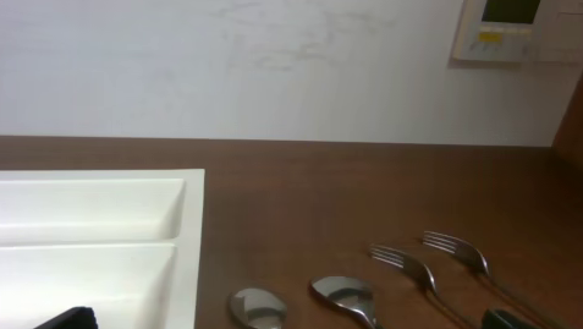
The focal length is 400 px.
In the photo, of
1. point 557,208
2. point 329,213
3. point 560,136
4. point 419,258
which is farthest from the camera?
point 560,136

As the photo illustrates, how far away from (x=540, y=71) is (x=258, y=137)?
0.449 m

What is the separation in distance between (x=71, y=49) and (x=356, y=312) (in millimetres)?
497

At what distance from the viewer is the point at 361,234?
42.1 cm

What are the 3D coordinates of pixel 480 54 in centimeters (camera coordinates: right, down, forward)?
(27.9, -16.2, 59.4)

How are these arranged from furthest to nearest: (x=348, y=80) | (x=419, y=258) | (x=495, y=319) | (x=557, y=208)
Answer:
(x=348, y=80) → (x=557, y=208) → (x=419, y=258) → (x=495, y=319)

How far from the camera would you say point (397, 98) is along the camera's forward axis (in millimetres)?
620

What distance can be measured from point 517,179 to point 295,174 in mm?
322

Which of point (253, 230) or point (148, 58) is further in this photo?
point (148, 58)

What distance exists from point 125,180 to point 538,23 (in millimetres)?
597

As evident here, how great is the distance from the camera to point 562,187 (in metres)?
0.559

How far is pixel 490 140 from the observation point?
671 millimetres

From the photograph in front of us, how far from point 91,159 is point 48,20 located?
0.619 feet

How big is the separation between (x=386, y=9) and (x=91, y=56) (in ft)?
1.351

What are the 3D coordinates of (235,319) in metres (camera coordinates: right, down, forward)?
(-0.044, 0.121, 0.303)

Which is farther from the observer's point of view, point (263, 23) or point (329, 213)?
point (263, 23)

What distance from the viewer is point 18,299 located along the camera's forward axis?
11.77 inches

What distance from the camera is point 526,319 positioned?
1.073ft

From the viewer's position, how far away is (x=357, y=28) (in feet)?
1.855

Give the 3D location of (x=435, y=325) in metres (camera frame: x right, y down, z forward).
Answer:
(0.116, 0.130, 0.314)

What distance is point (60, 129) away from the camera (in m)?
0.580

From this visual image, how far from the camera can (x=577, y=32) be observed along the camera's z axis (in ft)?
1.957

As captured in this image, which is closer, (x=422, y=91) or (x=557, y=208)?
(x=557, y=208)
